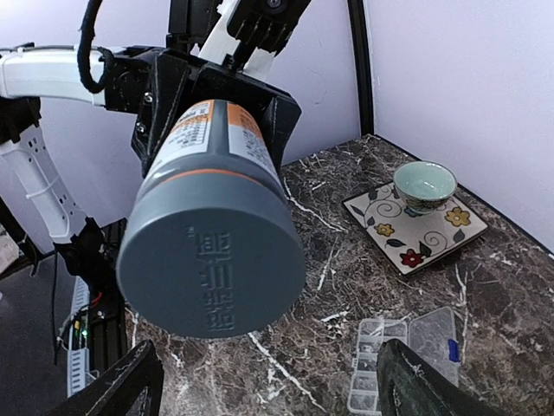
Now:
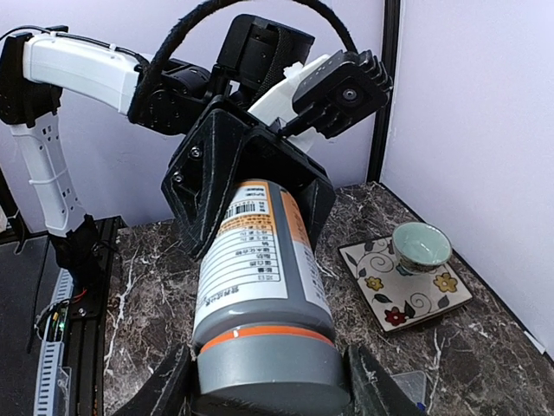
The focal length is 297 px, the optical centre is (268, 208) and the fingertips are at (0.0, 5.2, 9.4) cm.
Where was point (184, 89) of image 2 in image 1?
[147, 66]
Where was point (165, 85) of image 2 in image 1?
[130, 67]
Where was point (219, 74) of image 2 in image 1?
[174, 43]
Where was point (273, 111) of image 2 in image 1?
[220, 49]
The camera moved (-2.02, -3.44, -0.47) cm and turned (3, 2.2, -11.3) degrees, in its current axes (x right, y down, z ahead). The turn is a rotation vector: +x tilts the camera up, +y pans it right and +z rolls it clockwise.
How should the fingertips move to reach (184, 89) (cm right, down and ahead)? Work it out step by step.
Same point in image 1: (147, 66)
Lens distortion: too large to triangulate
Depth by eye ≈ 23.6 cm
Right of the camera ≈ -7.3 cm
Down from the camera ≈ -10.3 cm
From the fingertips = (right, down, depth) - fingertips = (-7.3, -10.3, 23.6) - (0.0, 5.2, 9.4) = (-7.3, -15.5, 14.2) cm
Would closing now pinch that exact spot? no
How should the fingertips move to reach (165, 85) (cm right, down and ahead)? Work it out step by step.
Same point in image 1: (130, 67)
Lens distortion: too large to triangulate
Depth by eye ≈ 23.4 cm
Right of the camera ≈ -9.0 cm
Down from the camera ≈ -10.8 cm
From the fingertips = (right, down, depth) - fingertips = (-9.0, -10.8, 23.4) - (0.0, 5.2, 9.4) = (-9.0, -16.0, 14.0) cm
Would closing now pinch that exact spot? no
